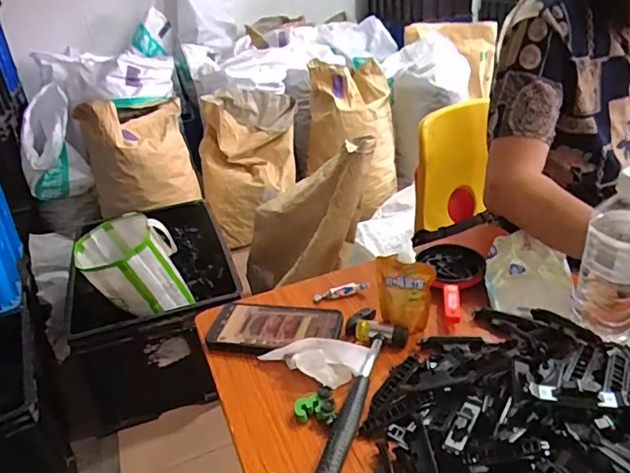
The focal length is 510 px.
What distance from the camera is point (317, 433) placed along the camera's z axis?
51.2 centimetres

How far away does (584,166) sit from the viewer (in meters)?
0.780

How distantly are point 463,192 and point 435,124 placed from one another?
0.773 feet

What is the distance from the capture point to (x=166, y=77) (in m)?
2.308

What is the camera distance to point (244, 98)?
6.954ft

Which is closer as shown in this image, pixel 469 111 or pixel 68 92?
pixel 469 111

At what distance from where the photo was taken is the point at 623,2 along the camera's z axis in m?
0.727

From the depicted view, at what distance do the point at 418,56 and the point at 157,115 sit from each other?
105.8cm

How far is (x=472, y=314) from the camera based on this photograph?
64.2cm

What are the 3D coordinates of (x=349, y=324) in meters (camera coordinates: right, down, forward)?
(0.043, 0.110, 0.643)

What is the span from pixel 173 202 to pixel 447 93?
1196 mm

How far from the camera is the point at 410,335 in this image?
0.625 meters

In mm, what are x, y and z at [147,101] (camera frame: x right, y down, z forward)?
(-640, -514, 1971)

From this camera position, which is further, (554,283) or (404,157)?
(404,157)

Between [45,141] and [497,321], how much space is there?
7.055 ft

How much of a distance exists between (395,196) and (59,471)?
1.360 meters

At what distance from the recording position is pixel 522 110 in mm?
694

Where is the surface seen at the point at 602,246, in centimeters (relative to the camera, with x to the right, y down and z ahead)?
(29.5, 1.0, 52.3)

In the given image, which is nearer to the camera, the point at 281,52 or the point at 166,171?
the point at 166,171

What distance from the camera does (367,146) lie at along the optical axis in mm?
1281

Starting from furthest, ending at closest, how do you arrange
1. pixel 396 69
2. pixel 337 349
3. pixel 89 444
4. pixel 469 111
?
pixel 396 69 → pixel 89 444 → pixel 469 111 → pixel 337 349

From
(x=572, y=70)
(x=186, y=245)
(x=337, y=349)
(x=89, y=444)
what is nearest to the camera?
(x=337, y=349)

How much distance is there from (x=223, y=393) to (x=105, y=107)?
1.543 meters
